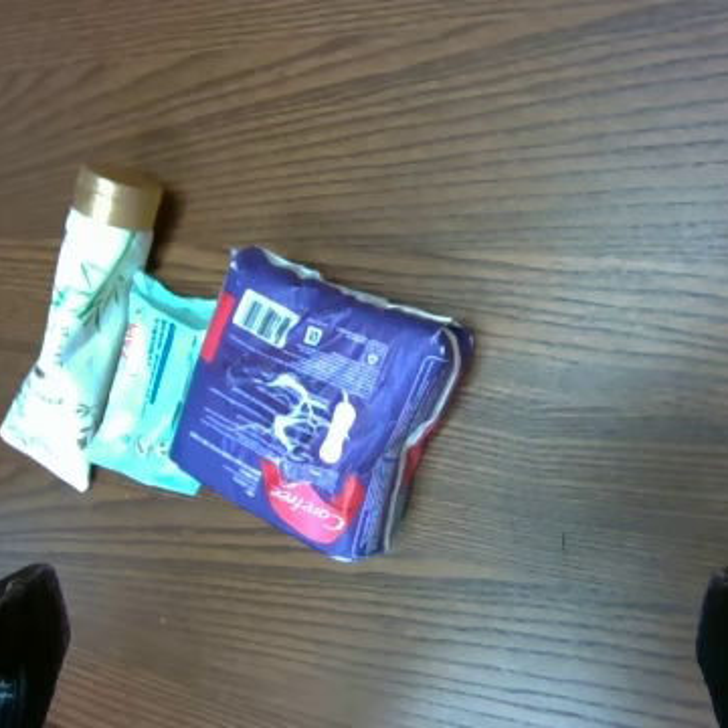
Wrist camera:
the green packet at (x=130, y=445) camera depth:
0.411 m
the purple packet at (x=332, y=365) lateral side relative to the gripper:
left
the purple packet at (x=332, y=365) forward separation from the gripper tips along the tool axis:
0.214 m
the green packet at (x=130, y=445) left-right offset from the jaws:
0.158 m left
